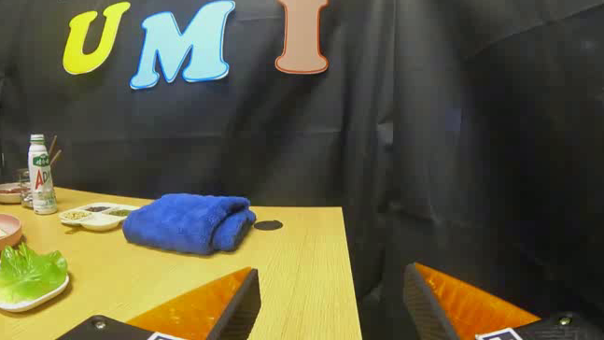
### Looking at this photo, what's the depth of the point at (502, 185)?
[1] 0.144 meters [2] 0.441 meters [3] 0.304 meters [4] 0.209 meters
2

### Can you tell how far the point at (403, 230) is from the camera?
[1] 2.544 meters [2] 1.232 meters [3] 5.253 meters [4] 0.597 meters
4

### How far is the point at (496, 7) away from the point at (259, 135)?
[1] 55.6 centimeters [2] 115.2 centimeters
1

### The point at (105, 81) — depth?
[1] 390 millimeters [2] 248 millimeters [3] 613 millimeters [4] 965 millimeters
3

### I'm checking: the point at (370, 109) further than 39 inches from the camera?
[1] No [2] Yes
1

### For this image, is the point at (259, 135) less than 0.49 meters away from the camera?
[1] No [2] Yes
1

